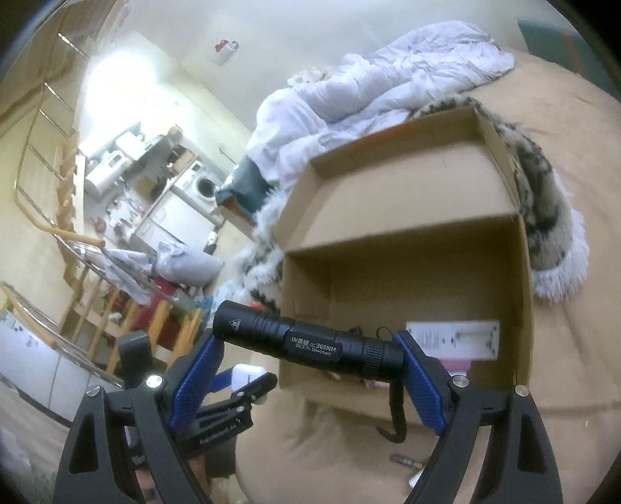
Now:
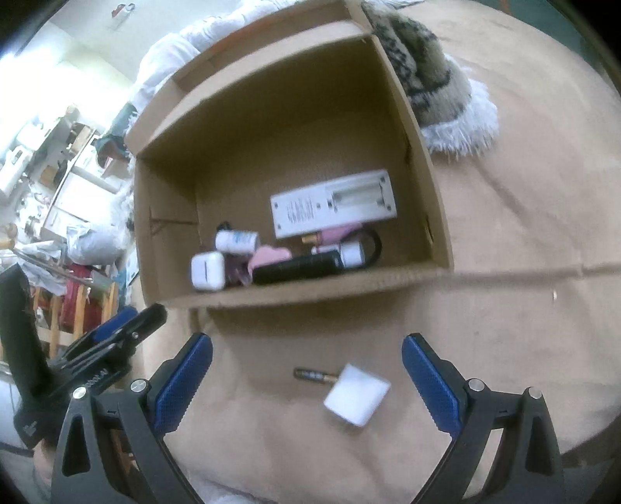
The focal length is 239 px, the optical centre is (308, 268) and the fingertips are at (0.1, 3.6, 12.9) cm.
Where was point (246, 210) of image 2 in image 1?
[379, 322]
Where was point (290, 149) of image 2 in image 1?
[425, 278]
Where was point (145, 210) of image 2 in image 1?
[290, 302]
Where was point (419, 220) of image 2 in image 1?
[511, 365]
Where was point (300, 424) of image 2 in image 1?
[384, 491]
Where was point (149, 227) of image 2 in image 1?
[292, 320]
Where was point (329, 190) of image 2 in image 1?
[453, 329]
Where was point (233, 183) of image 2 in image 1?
[368, 292]
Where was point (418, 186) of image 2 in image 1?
[519, 344]
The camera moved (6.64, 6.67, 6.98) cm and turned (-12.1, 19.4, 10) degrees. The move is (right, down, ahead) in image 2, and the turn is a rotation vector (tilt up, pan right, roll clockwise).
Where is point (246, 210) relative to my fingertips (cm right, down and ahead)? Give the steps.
Same point in image 1: (379, 322)
Lens distortion: too large to triangulate
Estimated depth: about 27.7 cm
Right of the camera: about -7.6 cm
Down from the camera: about -7.1 cm
Offset = (right, down, depth) - fingertips = (-7.6, -7.1, 27.7) - (0.1, 3.6, 12.9) = (-7.7, -10.7, 14.8) cm
Between the fingers? no
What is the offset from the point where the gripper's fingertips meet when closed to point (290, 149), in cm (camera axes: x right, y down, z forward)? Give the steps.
Same point in image 1: (425, 278)
Lens distortion: too large to triangulate
Estimated depth: about 24.9 cm
Right of the camera: about -2.1 cm
Down from the camera: about -13.7 cm
Offset = (right, down, depth) - fingertips = (-2.1, -13.7, 24.9) - (0.1, 3.6, 12.9) = (-2.2, -17.3, 12.0) cm
Between the fingers? no
